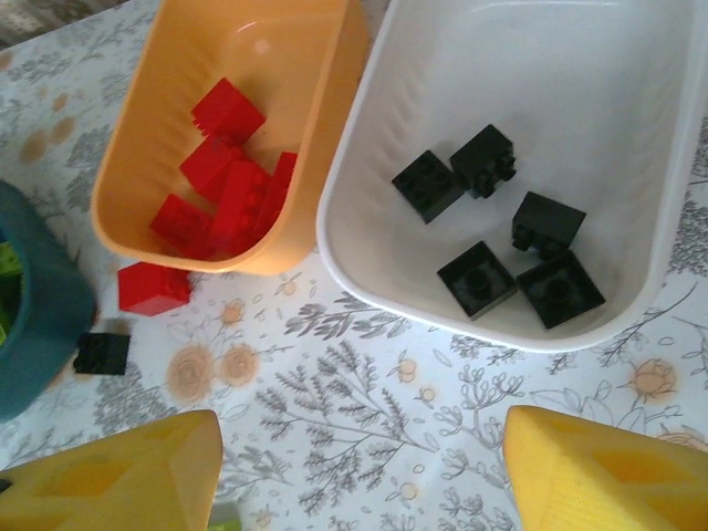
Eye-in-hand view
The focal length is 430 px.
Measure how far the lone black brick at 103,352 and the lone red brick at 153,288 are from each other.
69 mm
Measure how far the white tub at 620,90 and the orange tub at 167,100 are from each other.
320 mm
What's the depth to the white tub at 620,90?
258 mm
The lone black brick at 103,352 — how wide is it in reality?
36 mm
